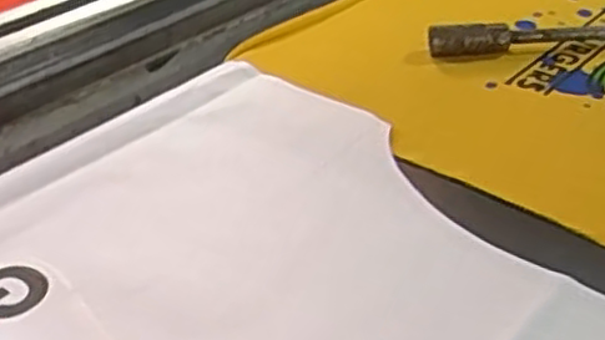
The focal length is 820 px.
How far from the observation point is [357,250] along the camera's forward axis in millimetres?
365

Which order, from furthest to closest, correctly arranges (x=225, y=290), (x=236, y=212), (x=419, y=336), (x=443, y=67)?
1. (x=443, y=67)
2. (x=236, y=212)
3. (x=225, y=290)
4. (x=419, y=336)

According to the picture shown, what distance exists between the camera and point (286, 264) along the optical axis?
0.361 meters

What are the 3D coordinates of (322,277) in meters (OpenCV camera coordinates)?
(0.009, 0.046, 0.353)

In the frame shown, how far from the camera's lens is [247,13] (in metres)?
0.580

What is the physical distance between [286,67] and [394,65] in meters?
0.069

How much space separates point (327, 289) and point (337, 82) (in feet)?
0.658

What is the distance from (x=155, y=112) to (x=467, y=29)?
0.193m

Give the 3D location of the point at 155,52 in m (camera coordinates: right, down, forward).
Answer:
(-0.095, -0.076, 0.547)

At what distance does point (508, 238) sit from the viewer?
1.193 feet

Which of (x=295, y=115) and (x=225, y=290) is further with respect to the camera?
(x=295, y=115)

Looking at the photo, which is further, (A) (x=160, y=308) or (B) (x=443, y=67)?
(B) (x=443, y=67)

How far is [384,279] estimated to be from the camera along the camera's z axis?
0.347 metres

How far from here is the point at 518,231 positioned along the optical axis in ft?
1.200

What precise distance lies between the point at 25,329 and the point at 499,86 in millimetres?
287

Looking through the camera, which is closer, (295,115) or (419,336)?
(419,336)

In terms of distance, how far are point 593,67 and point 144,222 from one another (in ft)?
0.903

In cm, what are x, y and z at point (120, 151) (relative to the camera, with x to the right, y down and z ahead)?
(-9.8, -1.0, 45.4)

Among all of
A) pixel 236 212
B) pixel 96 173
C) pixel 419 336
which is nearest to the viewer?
pixel 419 336

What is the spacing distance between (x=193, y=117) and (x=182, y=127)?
0.010m

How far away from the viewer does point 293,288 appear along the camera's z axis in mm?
349

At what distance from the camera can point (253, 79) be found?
502 mm

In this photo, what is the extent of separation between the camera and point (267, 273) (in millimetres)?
358
